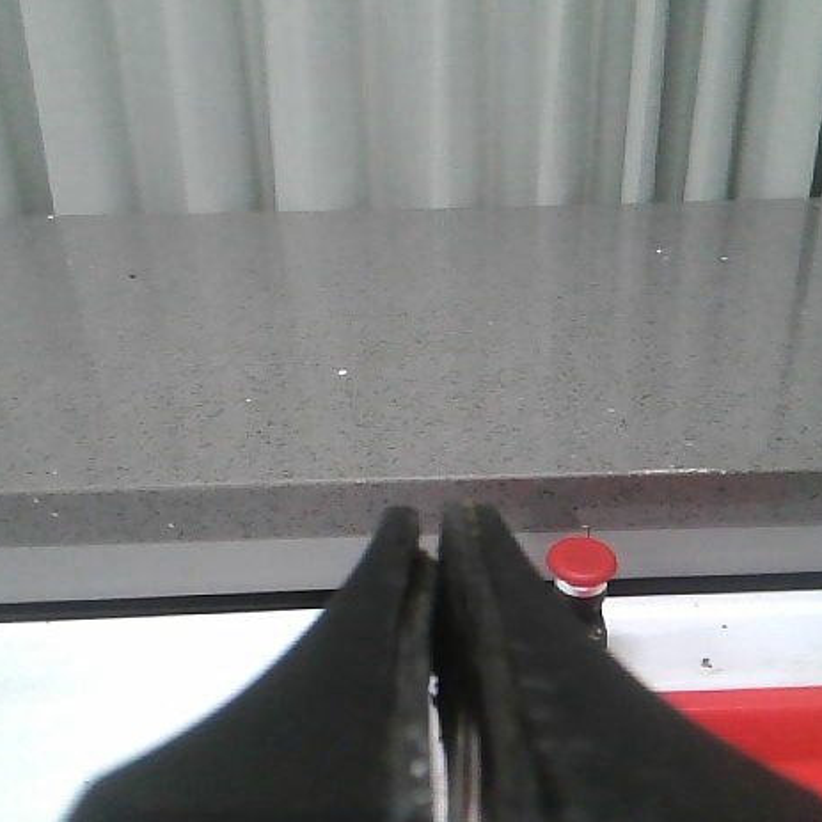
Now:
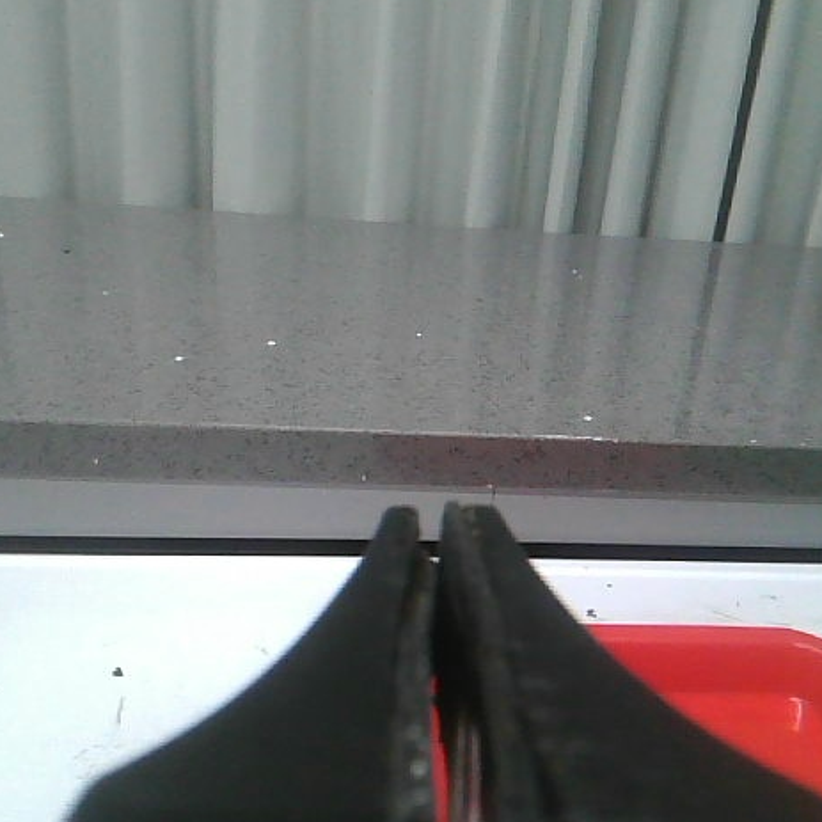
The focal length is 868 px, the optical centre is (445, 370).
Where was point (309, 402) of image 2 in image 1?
[385, 445]
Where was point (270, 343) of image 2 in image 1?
[341, 373]
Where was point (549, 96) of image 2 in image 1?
[620, 57]
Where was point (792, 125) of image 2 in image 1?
out of view
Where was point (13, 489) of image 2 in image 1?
[92, 556]
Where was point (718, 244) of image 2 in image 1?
[816, 200]
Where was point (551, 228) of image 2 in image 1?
[630, 198]
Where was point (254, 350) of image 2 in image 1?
[325, 383]
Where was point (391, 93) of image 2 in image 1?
[450, 72]
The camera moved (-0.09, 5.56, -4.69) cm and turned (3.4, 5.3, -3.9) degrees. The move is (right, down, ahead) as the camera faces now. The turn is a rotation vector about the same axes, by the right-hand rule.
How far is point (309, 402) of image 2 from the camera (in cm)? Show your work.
Same point in image 1: (385, 445)
Lens distortion: small
With the camera's turn undone = (385, 445) rotated by (-3.4, -5.3, 3.9) degrees = (296, 491)
Parallax in y = 491 − 402 = 89 px
Pixels from centre = 491 − 370 = 121 px
Depth = (focal length × move down − pixels from centre × move ahead) / parallax = (868 × 5.56 − 121 × (-4.69)) / 89 = (4826.08 − (-567.49)) / 89 = 5393.57 / 89 = 60.6 cm
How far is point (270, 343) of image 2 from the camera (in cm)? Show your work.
Same point in image 1: (341, 373)
Lens distortion: small
With the camera's turn undone = (341, 373) rotated by (-3.4, -5.3, 3.9) degrees = (256, 415)
Parallax in y = 415 − 343 = 72 px
Pixels from centre = 415 − 370 = 45 px
Depth = (focal length × move down − pixels from centre × move ahead) / parallax = (868 × 5.56 − 45 × (-4.69)) / 72 = (4826.08 − (-211.05)) / 72 = 5037.13 / 72 = 70.0 cm
